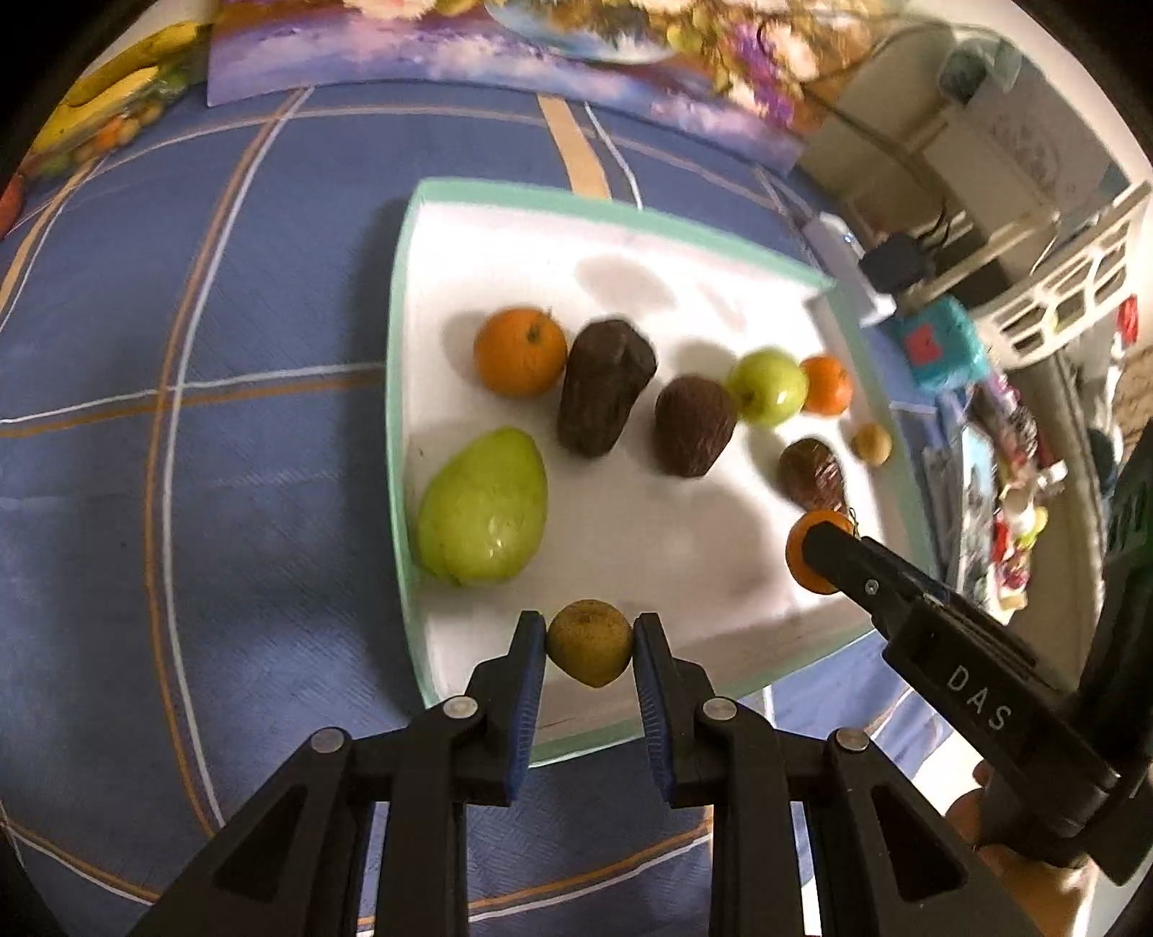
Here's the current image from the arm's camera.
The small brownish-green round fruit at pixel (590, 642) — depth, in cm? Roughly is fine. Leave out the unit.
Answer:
10
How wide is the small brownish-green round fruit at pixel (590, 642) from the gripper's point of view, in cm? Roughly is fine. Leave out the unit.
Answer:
2
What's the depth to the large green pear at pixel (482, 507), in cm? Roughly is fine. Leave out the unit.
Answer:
12
